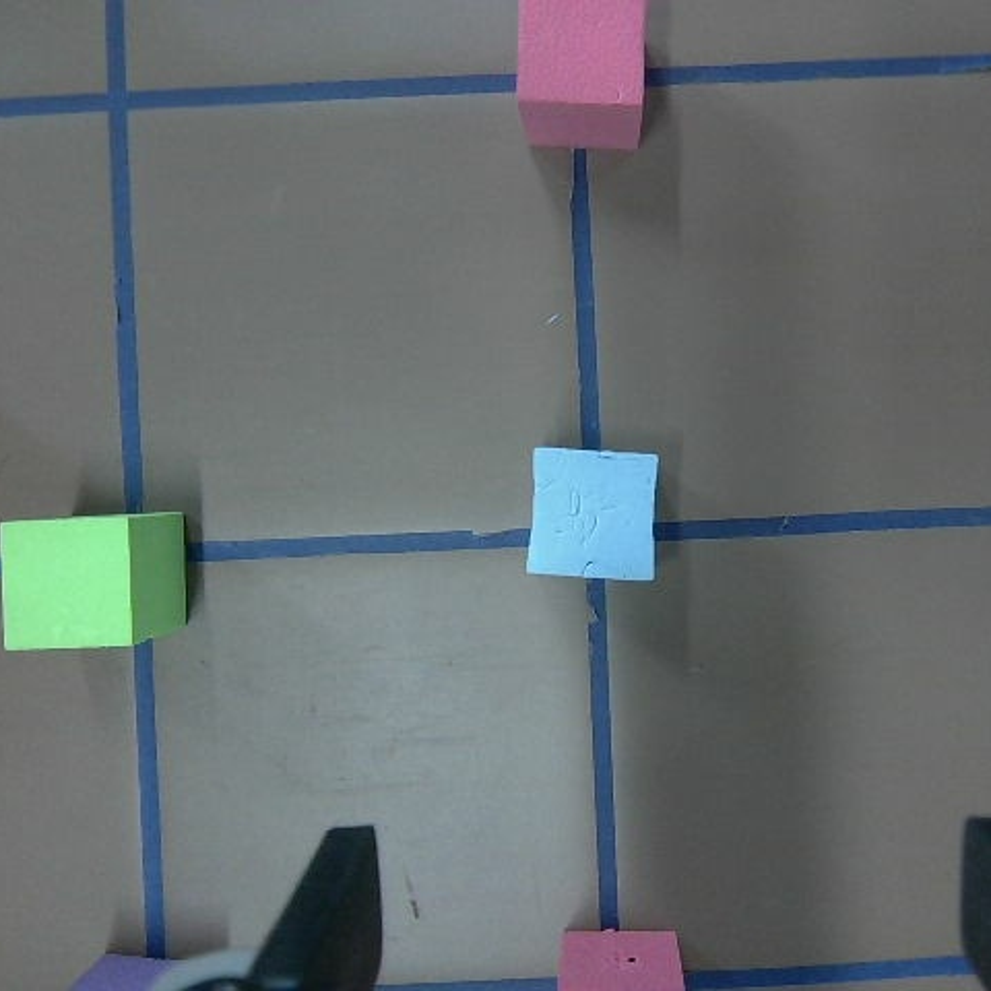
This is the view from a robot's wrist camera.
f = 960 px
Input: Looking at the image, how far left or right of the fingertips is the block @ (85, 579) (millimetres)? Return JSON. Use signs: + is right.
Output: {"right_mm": -245}
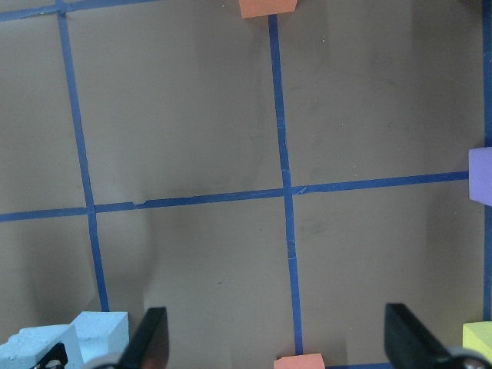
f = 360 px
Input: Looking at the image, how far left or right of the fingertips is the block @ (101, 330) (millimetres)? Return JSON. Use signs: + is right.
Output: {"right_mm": -185}
